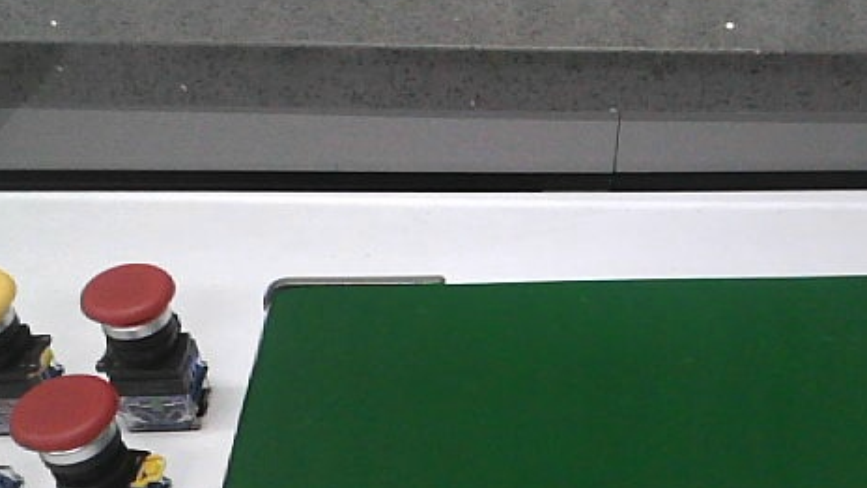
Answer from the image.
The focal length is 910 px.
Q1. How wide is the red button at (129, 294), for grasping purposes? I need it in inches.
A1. roughly 1.4 in

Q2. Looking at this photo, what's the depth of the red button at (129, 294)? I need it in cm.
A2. roughly 39.1 cm

